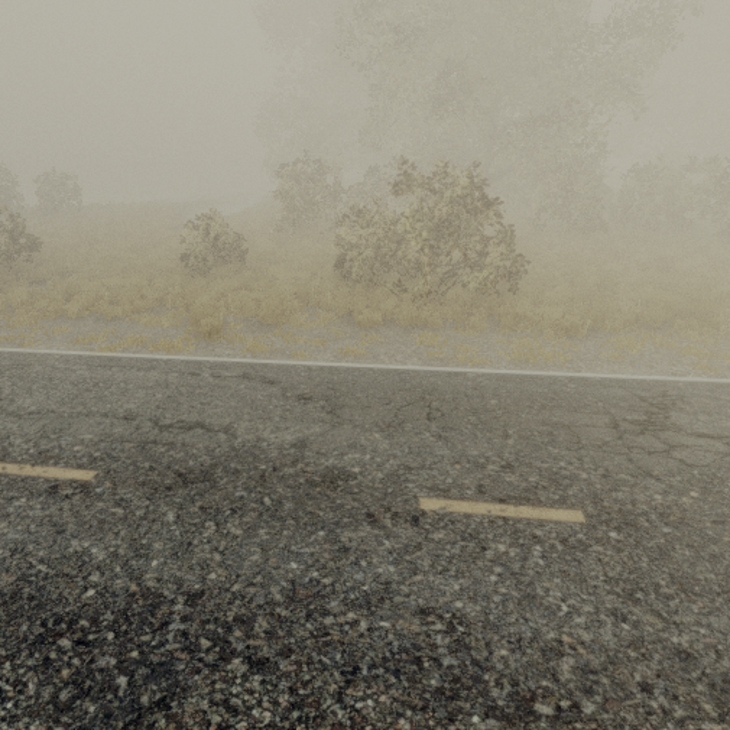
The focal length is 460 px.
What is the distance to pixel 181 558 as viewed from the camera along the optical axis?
4.73m

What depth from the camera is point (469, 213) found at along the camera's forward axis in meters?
11.4

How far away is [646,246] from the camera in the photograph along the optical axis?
57.1ft

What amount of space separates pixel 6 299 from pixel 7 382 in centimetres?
665

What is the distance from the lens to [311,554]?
4.78 metres

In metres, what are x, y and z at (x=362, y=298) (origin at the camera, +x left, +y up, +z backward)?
(0.10, 1.77, -12.00)

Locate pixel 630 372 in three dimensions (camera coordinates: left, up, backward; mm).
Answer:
(-4862, -103, -8711)

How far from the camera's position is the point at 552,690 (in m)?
3.72

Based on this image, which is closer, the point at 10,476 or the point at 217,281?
the point at 10,476

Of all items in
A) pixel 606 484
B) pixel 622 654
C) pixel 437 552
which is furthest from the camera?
pixel 606 484

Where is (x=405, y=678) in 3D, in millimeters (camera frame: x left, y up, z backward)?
(-305, -2444, -3778)

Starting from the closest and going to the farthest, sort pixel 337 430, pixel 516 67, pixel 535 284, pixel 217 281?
1. pixel 337 430
2. pixel 535 284
3. pixel 217 281
4. pixel 516 67

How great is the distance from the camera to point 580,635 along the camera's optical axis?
4081 millimetres

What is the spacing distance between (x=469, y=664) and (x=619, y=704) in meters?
1.08

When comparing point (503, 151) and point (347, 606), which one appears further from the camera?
point (503, 151)

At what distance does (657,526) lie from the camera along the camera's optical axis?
16.8ft

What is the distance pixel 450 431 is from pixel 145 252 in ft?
51.3

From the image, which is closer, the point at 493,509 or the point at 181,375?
the point at 493,509

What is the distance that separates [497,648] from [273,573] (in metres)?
2.09

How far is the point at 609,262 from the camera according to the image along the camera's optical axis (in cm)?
1496

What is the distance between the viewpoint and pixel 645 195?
18.5m

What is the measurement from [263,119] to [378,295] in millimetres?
28675
